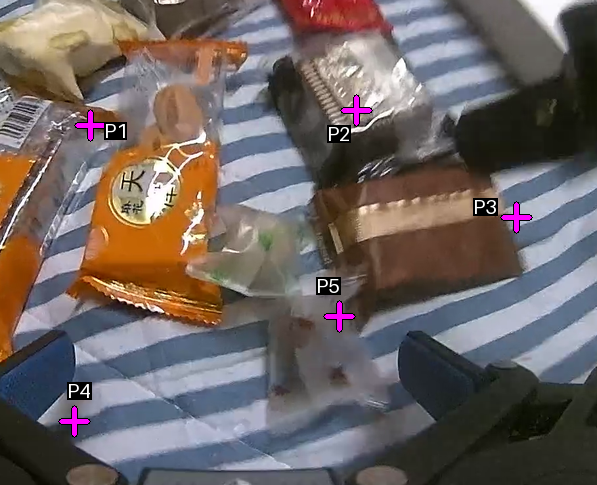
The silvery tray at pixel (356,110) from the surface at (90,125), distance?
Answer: 12.3 centimeters
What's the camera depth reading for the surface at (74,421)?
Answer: 15.7 centimeters
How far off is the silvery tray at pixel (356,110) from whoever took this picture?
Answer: 20.1 centimeters
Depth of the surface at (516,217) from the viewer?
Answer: 21.2 centimeters
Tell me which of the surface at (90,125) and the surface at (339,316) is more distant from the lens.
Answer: the surface at (90,125)
